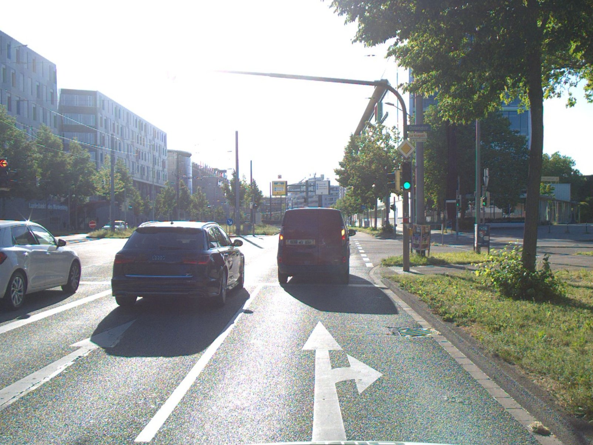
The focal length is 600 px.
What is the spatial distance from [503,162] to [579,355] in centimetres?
6228

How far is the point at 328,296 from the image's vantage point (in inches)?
473

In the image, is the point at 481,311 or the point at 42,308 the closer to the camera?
the point at 481,311

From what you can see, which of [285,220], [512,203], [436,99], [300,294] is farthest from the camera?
[512,203]

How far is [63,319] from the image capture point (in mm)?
9337

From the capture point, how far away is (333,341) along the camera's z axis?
24.9 ft

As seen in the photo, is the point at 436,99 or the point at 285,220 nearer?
the point at 436,99

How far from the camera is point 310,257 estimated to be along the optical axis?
1385 centimetres

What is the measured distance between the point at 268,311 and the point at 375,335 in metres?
2.59

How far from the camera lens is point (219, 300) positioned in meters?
9.96

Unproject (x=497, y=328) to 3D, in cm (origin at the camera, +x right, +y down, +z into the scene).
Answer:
(251, 126, 738)

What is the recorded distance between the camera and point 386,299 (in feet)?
37.9

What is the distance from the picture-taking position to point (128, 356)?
22.5 feet

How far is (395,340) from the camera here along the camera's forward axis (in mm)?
7731

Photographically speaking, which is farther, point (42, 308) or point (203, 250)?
point (42, 308)

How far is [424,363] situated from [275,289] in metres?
7.07

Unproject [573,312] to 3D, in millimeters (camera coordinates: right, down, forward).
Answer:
(3948, 1224, 8363)

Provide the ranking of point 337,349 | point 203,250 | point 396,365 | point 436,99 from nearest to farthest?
point 396,365, point 337,349, point 203,250, point 436,99

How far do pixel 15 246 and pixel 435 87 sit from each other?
7942mm

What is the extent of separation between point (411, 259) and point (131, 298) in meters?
13.1

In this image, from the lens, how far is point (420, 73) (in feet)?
41.3

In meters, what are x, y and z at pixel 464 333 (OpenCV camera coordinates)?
(2.09, 1.32, 7.37)

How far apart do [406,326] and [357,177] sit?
1978 inches
